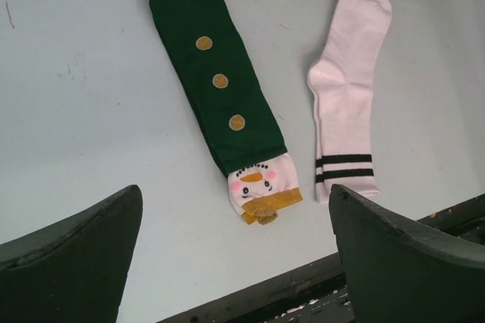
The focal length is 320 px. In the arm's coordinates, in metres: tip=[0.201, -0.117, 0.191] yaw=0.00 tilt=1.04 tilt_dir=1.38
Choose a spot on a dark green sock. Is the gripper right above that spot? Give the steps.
Dark green sock: pixel (203, 42)
Where the gripper would land: (179, 193)
Error right in the picture ≈ 0.019 m
Error up in the picture ≈ 0.159 m
Picture right, in the arm's axes = (cos(yaw), sin(yaw)) = (cos(0.00), sin(0.00)) = (1.000, 0.000)
Picture up, in the arm's axes = (-sin(yaw), cos(yaw)) = (0.000, 1.000)
Move = error right × picture right + error up × picture up = 0.019 × (1.000, 0.000) + 0.159 × (0.000, 1.000) = (0.019, 0.159) m
Target = tip + move = (0.201, -0.117) + (0.019, 0.159) = (0.220, 0.042) m
Length of the move = √(0.019² + 0.159²) = 0.160 m
Lined up (within 0.02 m)? 0.160 ≥ 0.02, so no
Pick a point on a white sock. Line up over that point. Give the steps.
White sock: pixel (340, 72)
Where the gripper would land: (179, 193)
Error right in the picture ≈ 0.190 m
Error up in the picture ≈ 0.146 m
Picture right, in the arm's axes = (cos(yaw), sin(yaw)) = (cos(0.00), sin(0.00)) = (1.000, 0.000)
Picture up, in the arm's axes = (-sin(yaw), cos(yaw)) = (0.000, 1.000)
Move = error right × picture right + error up × picture up = 0.190 × (1.000, 0.000) + 0.146 × (0.000, 1.000) = (0.190, 0.146) m
Target = tip + move = (0.201, -0.117) + (0.190, 0.146) = (0.391, 0.029) m
Length of the move = √(0.190² + 0.146²) = 0.240 m
Lined up already (within 0.02 m)? 0.240 ≥ 0.02, so no
